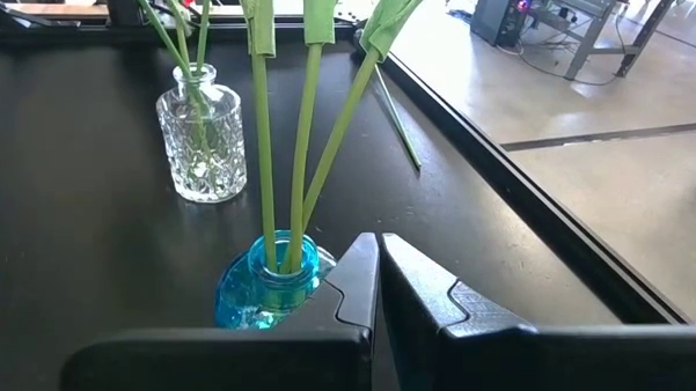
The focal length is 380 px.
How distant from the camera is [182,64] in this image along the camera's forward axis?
0.850 ft

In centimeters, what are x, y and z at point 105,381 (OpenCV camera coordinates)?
(-2.2, 1.7, 3.5)

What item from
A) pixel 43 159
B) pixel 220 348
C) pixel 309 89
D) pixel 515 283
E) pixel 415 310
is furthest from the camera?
pixel 43 159

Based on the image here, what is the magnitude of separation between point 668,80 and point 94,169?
154.03 inches

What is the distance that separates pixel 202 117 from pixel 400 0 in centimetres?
18.8

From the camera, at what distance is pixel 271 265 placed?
0.512ft

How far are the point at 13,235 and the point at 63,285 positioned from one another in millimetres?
68

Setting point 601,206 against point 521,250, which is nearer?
point 521,250

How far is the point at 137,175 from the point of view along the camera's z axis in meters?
0.34

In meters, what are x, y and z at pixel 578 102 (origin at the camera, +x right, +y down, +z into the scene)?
(1.539, -0.622, 2.480)

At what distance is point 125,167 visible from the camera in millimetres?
347

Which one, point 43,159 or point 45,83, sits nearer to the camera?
point 43,159

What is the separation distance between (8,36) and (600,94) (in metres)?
3.13

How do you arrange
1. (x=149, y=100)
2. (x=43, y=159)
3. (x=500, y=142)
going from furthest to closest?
1. (x=500, y=142)
2. (x=149, y=100)
3. (x=43, y=159)

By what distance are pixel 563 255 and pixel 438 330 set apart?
31.7 cm

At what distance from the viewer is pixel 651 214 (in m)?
1.71

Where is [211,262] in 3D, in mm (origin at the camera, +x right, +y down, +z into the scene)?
(-101, 49, 280)

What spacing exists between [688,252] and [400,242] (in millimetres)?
2030

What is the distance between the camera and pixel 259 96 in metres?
0.14

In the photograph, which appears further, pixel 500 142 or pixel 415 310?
pixel 500 142

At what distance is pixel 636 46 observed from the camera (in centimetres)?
279.9

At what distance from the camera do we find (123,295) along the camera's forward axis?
0.825 feet

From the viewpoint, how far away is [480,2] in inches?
123.64
